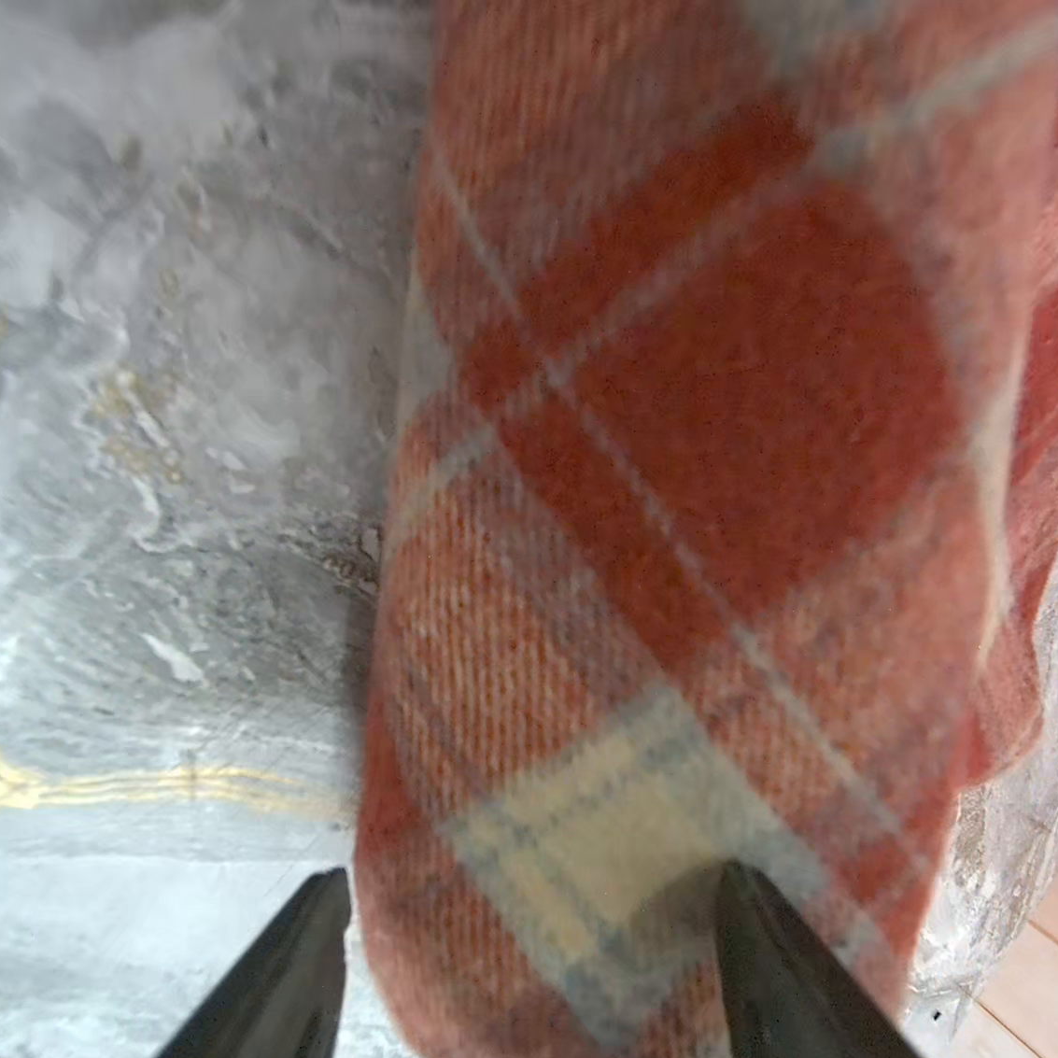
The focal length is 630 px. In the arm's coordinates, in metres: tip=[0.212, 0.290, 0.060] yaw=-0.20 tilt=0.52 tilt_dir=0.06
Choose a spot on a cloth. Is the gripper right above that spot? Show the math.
Cloth: at (604, 690)
Where the gripper would land: (552, 913)
Offset right in the picture: about 0.009 m
Offset up in the picture: about 0.032 m
Picture right, in the arm's axes = (cos(yaw), sin(yaw)) = (cos(-0.20), sin(-0.20)) = (0.980, -0.199)
Picture up, in the arm's axes = (-sin(yaw), cos(yaw)) = (0.199, 0.980)
Move = offset right * picture right + offset up * picture up = 0.009 * (0.980, -0.199) + 0.032 * (0.199, 0.980) = (0.015, 0.030) m
Goal = tip + move = (0.212, 0.290) + (0.015, 0.030) = (0.227, 0.320) m
Length of the move = sqrt(0.015^2 + 0.030^2) = 0.034 m
Lined up (within 0.02 m)? 0.034 >= 0.02, so no
